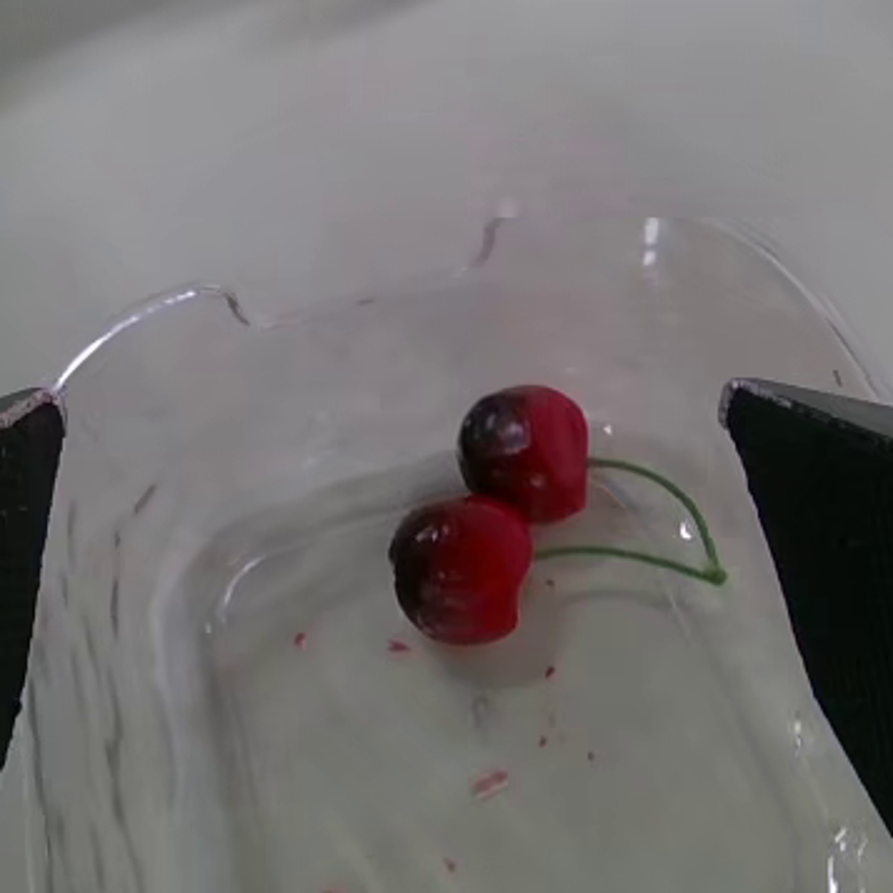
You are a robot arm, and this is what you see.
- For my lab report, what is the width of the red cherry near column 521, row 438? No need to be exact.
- Approx. 3 cm
